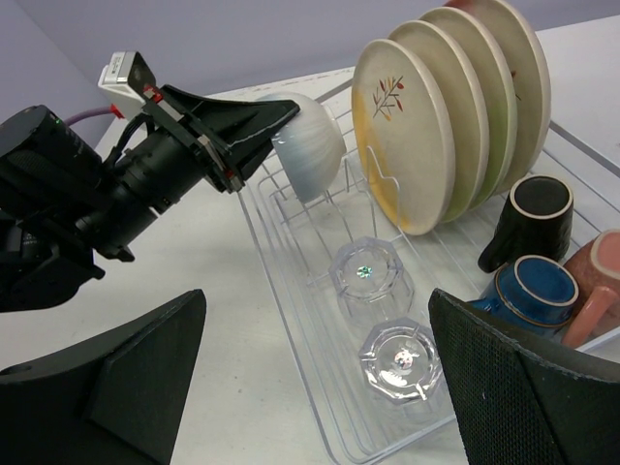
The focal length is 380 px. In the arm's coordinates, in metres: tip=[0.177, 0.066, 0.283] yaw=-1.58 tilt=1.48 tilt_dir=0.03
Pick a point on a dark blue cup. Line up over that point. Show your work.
Dark blue cup: at (533, 292)
Going straight down, the gripper lands at: (399, 383)
Gap right in the picture ≈ 0.109 m
Gap up in the picture ≈ 0.063 m
Picture right, in the arm's axes = (cos(yaw), sin(yaw)) = (cos(-1.58), sin(-1.58)) = (-0.009, -1.000)
Picture up, in the arm's axes = (-sin(yaw), cos(yaw)) = (1.000, -0.009)
Move = gap right · picture right + gap up · picture up = 0.109 · (-0.009, -1.000) + 0.063 · (1.000, -0.009) = (0.062, -0.110) m
Goal = tip + move = (0.177, 0.066) + (0.062, -0.110) = (0.239, -0.044) m
Length of the move = √(0.062² + (-0.110)²) = 0.126 m
Already lined up (within 0.02 m)? 0.126 ≥ 0.02, so no
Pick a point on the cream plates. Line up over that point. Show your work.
Cream plates: at (407, 127)
Going straight down, the gripper lands at: (399, 383)
Gap right in the picture ≈ 0.041 m
Gap up in the picture ≈ 0.237 m
Picture right, in the arm's axes = (cos(yaw), sin(yaw)) = (cos(-1.58), sin(-1.58)) = (-0.009, -1.000)
Picture up, in the arm's axes = (-sin(yaw), cos(yaw)) = (1.000, -0.009)
Move = gap right · picture right + gap up · picture up = 0.041 · (-0.009, -1.000) + 0.237 · (1.000, -0.009) = (0.237, -0.043) m
Goal = tip + move = (0.177, 0.066) + (0.237, -0.043) = (0.414, 0.023) m
Length of the move = √(0.237² + (-0.043)²) = 0.241 m
Already lined up (within 0.02 m)? 0.241 ≥ 0.02, so no
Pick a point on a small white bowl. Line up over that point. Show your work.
Small white bowl: at (310, 149)
Going straight down, the gripper lands at: (399, 383)
Gap right in the picture ≈ -0.047 m
Gap up in the picture ≈ 0.197 m
Picture right, in the arm's axes = (cos(yaw), sin(yaw)) = (cos(-1.58), sin(-1.58)) = (-0.009, -1.000)
Picture up, in the arm's axes = (-sin(yaw), cos(yaw)) = (1.000, -0.009)
Move = gap right · picture right + gap up · picture up = -0.047 · (-0.009, -1.000) + 0.197 · (1.000, -0.009) = (0.197, 0.045) m
Goal = tip + move = (0.177, 0.066) + (0.197, 0.045) = (0.374, 0.111) m
Length of the move = √(0.197² + 0.045²) = 0.202 m
Already lined up (within 0.02 m)? 0.202 ≥ 0.02, so no
